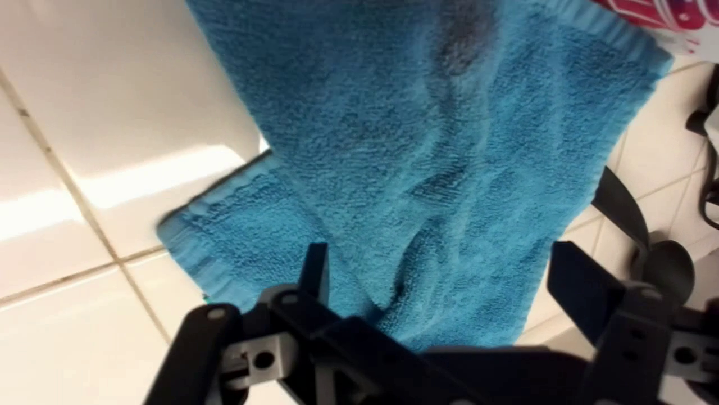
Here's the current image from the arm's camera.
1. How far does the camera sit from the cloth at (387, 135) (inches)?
7.2 in
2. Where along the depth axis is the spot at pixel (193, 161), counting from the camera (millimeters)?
177 mm
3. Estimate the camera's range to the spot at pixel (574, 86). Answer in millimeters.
225 mm
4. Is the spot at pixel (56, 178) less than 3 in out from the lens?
no
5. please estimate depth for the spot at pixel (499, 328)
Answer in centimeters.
31.8 cm
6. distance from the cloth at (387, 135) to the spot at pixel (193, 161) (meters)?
0.085 m
